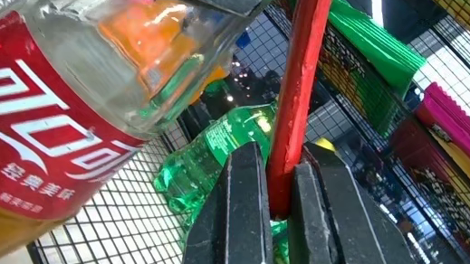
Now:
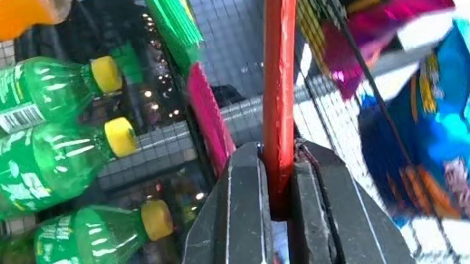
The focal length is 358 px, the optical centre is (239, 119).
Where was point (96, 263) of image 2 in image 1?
out of view
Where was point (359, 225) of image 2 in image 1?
on the gripper
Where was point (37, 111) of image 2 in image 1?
hidden
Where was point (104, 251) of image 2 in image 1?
hidden
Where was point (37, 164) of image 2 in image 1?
hidden
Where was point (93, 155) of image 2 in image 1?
hidden
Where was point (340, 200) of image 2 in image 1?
on the gripper
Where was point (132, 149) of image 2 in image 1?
hidden
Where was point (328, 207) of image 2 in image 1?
on the gripper
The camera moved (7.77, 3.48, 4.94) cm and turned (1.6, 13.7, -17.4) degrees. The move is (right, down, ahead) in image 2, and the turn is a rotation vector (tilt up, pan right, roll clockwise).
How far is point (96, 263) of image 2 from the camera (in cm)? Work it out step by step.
Same point in image 1: out of view, so can't triangulate
Depth by eye ≈ 27.2 cm
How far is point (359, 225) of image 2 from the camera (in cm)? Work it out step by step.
Same point in image 1: it moves with the camera, so can't triangulate
Depth by eye ≈ 6.5 cm
